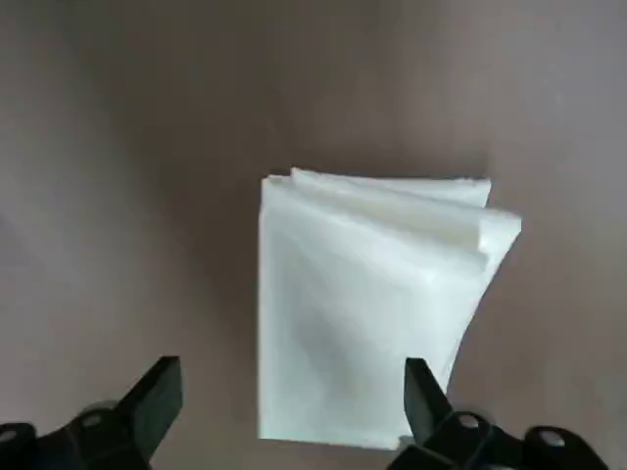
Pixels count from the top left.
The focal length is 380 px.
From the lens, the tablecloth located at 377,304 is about 31.9 cm away.
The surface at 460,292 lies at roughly 32.0 cm from the camera.
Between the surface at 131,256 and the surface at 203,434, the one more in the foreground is the surface at 131,256.
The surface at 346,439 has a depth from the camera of 36.6 cm.
